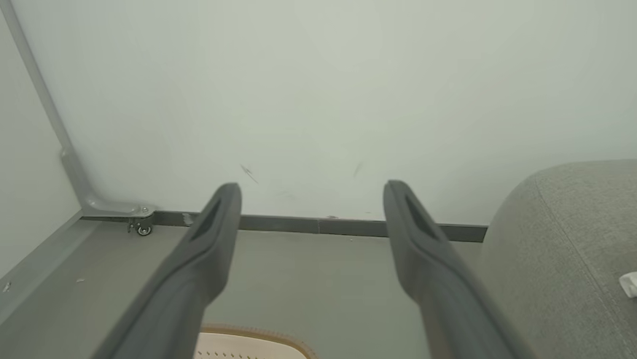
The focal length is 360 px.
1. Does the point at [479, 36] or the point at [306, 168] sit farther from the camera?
The point at [306, 168].
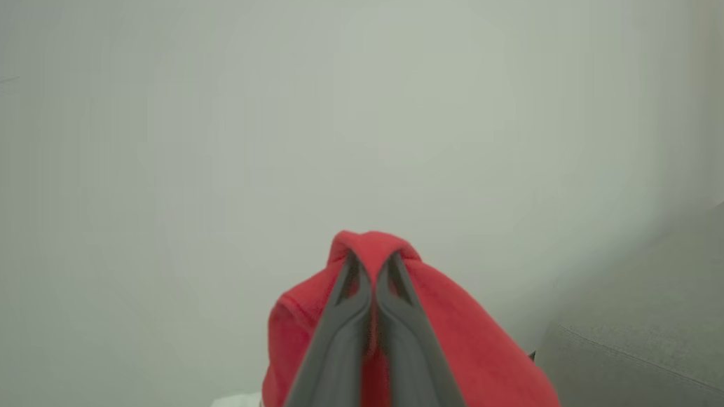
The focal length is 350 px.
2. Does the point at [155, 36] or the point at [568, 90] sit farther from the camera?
The point at [568, 90].
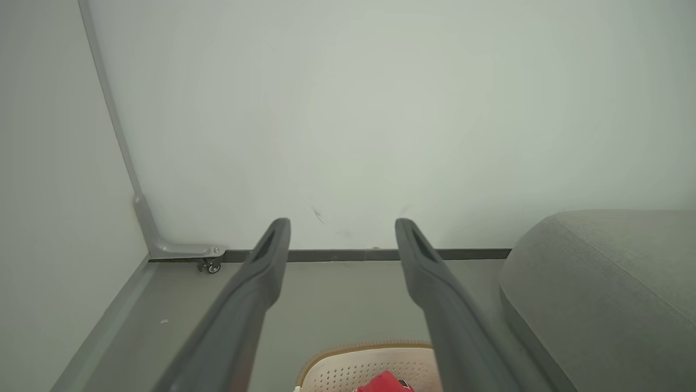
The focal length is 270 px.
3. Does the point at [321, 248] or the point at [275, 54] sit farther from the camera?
The point at [321, 248].
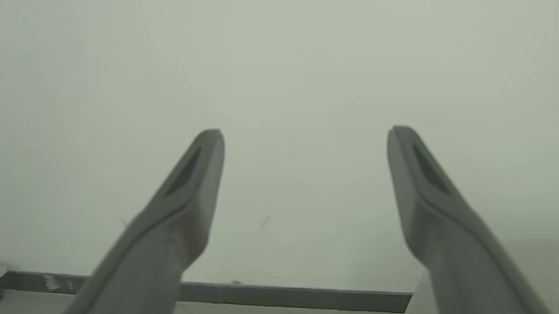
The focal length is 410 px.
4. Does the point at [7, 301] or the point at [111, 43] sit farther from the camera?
The point at [7, 301].
